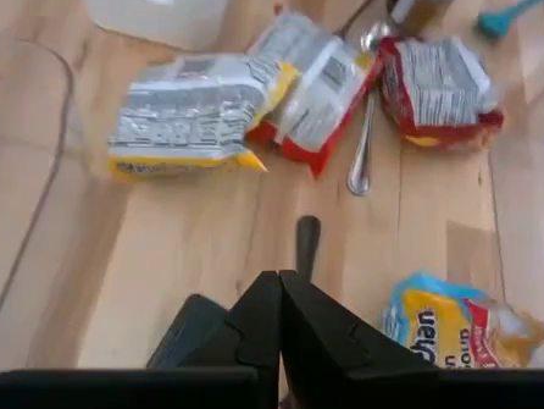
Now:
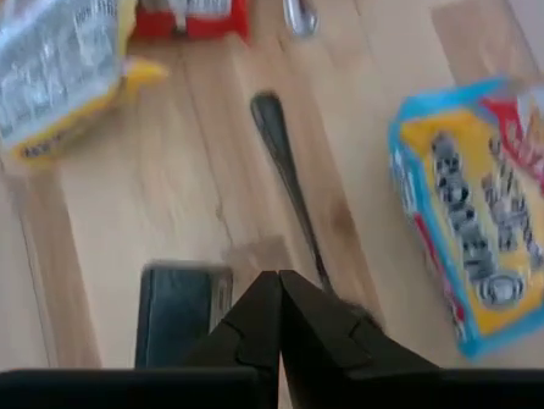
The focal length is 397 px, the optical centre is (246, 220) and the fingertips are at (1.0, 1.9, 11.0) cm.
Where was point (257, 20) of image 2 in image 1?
[329, 165]
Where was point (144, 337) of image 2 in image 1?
[165, 349]
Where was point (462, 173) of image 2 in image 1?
[434, 345]
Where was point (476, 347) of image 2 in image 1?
out of view
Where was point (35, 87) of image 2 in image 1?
[163, 128]
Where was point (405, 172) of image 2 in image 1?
[394, 324]
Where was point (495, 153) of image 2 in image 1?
[462, 342]
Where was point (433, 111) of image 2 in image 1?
[431, 290]
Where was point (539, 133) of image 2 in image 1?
[495, 343]
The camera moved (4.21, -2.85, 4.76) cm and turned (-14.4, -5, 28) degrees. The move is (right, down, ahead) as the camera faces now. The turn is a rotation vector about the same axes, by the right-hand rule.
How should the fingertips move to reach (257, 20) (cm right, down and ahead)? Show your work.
In image 1: (329, 165)
Lens distortion: small
With the camera's turn undone = (329, 165) rotated by (14.4, 5, -28) degrees = (308, 13)
Shift in x = 308 - 257 = 51 px
Pixels from centre = 308 - 246 = 62 px
Depth = (focal length * move right - pixels from centre * move ahead) / shift = (397 * 4.21 - 62 * 4.76) / 51 = (1671.37 - 295.12) / 51 = 1376.25 / 51 = 27.0 cm
Right of the camera: about 0.8 cm
Down from the camera: about -13.7 cm
Offset = (right, down, depth) - fingertips = (0.8, -13.7, 27.0) - (1.0, 1.9, 11.0) = (-0.2, -15.6, 16.0) cm
Is that point where the fingertips would close? no
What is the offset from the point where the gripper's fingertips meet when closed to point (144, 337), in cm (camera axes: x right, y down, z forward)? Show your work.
In image 1: (165, 349)
Lens distortion: small
With the camera's turn undone = (165, 349) rotated by (14.4, 5, -28) degrees = (245, 261)
Shift in x = 245 - 144 = 101 px
Pixels from centre = 245 - 246 = -1 px
Depth = (focal length * move right - pixels from centre * move ahead) / shift = (397 * 4.21 - (-1) * 4.76) / 101 = (1671.37 - (-4.76)) / 101 = 1676.13 / 101 = 16.6 cm
Right of the camera = (x - centre x) * depth / focal length = (144 - 246) * 16.6 / 397 = -4.3 cm
Down from the camera = (y - centre y) * depth / focal length = (337 - 220) * 16.6 / 397 = 4.9 cm
Offset = (right, down, depth) - fingertips = (-4.3, 4.9, 16.6) - (1.0, 1.9, 11.0) = (-5.3, 3.0, 5.6) cm
Is that point where the fingertips would close? no
